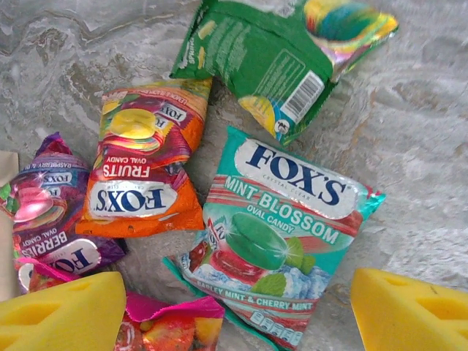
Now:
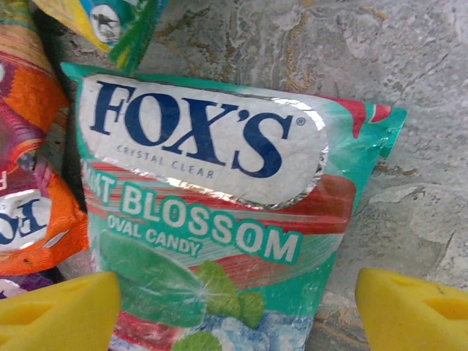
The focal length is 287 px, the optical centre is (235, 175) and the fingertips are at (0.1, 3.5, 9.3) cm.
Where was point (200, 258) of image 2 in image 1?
[291, 234]
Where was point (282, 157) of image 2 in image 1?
[339, 199]
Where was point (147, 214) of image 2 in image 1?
[271, 208]
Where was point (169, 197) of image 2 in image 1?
[285, 203]
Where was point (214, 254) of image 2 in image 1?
[299, 233]
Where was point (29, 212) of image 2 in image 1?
[158, 195]
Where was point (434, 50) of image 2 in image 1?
[398, 177]
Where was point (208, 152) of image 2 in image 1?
[309, 189]
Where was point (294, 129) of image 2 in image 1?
[346, 190]
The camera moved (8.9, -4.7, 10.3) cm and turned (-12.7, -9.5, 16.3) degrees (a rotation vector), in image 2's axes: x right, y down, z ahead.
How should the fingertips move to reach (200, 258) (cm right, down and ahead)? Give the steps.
In image 1: (291, 234)
Lens distortion: small
Without the rotation = (291, 234) rotated by (12.7, 9.5, -16.3) degrees = (347, 146)
Shift in x = 347 − 200 = 147 px
Pixels from centre = 347 − 235 = 112 px
Depth = (focal length × move right − pixels from centre × move ahead) / shift = (287 × 8.9 − 112 × 10.3) / 147 = (2554.3 − 1153.6) / 147 = 1400.7 / 147 = 9.5 cm
Right of the camera = (x − centre x) × depth / focal length = (200 − 235) × 9.5 / 287 = -1.2 cm
Down from the camera = (y − centre y) × depth / focal length = (258 − 175) × 9.5 / 287 = 2.7 cm
Offset = (right, down, depth) − fingertips = (-1.2, 2.7, 9.5) − (0.1, 3.5, 9.3) = (-1.3, -0.8, 0.2) cm
Would closing now pinch that exact spot? maybe
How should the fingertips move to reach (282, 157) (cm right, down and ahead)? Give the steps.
In image 1: (339, 199)
Lens distortion: small
Without the rotation = (339, 199) rotated by (12.7, 9.5, -16.3) degrees = (392, 95)
Shift in x = 392 − 282 = 110 px
Pixels from centre = 392 − 235 = 157 px
Depth = (focal length × move right − pixels from centre × move ahead) / shift = (287 × 8.9 − 157 × 10.3) / 110 = (2554.3 − 1617.1) / 110 = 937.2 / 110 = 8.5 cm
Right of the camera = (x − centre x) × depth / focal length = (282 − 235) × 8.5 / 287 = 1.4 cm
Down from the camera = (y − centre y) × depth / focal length = (157 − 175) × 8.5 / 287 = -0.5 cm
Offset = (right, down, depth) − fingertips = (1.4, -0.5, 8.5) − (0.1, 3.5, 9.3) = (1.3, -4.0, -0.8) cm
Would closing now pinch that exact spot? no
